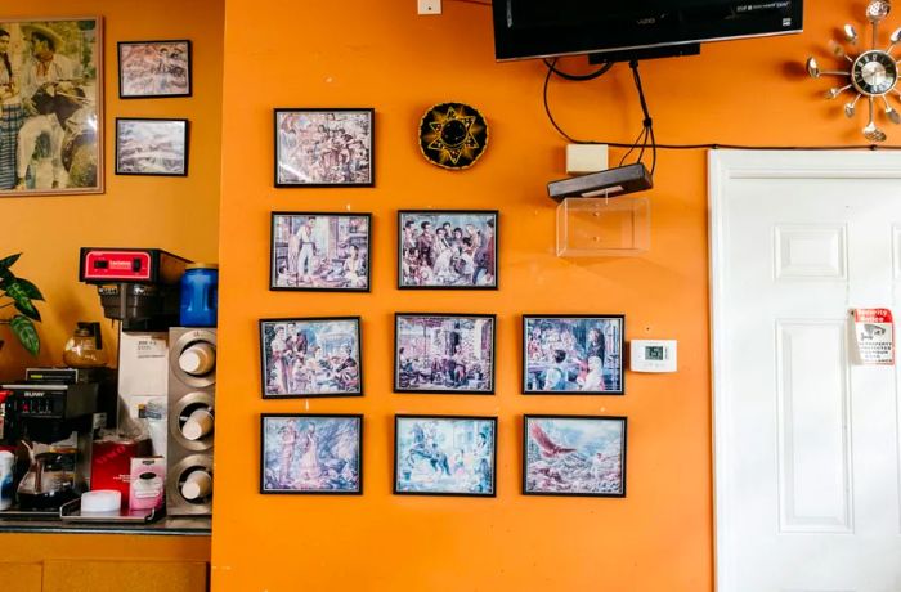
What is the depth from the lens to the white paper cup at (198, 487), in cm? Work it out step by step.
Edge pixels: (196, 470), (196, 500)
Real size parallel to the image plane ≈ 11.1 cm
Apparent size = 500 − 470 = 30 px
Focal length ≈ 600 px
Distance = focal length × real size / apparent size = 600 × 11.1 / 30 = 222.0 cm
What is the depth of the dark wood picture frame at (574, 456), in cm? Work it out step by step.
Edge pixels: (522, 455), (626, 455)
Real size parallel to the image plane ≈ 35.3 cm
Apparent size = 626 − 522 = 104 px
Distance = focal length × real size / apparent size = 600 × 35.3 / 104 = 203.7 cm
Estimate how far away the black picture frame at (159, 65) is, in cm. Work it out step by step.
Edge pixels: (117, 69), (192, 69)
Real size parallel to the image plane ≈ 35.0 cm
Apparent size = 192 − 117 = 75 px
Distance = focal length × real size / apparent size = 600 × 35.0 / 75 = 280.0 cm
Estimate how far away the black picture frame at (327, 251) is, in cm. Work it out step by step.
Edge pixels: (270, 251), (371, 251)
Real size parallel to the image plane ≈ 35.2 cm
Apparent size = 371 − 270 = 101 px
Distance = focal length × real size / apparent size = 600 × 35.2 / 101 = 209.1 cm
